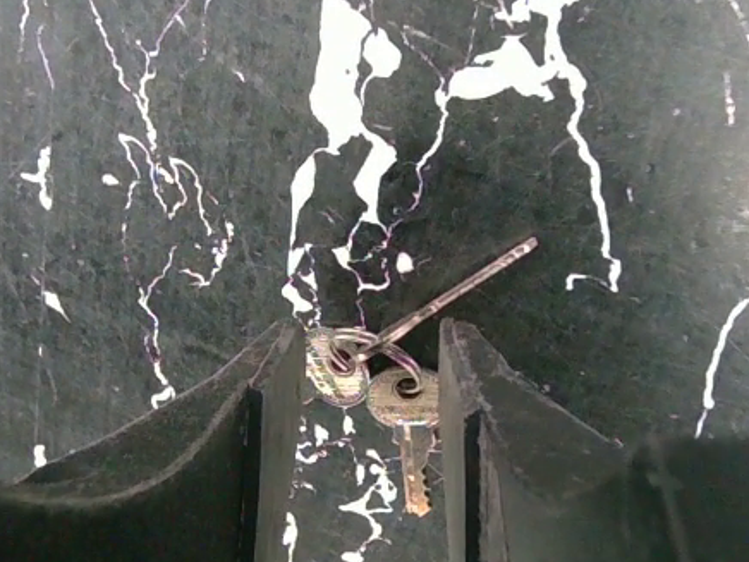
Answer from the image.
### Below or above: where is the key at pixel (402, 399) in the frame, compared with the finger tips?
below

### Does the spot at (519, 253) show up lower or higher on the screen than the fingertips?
higher

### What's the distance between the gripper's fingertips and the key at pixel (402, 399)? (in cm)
2.7

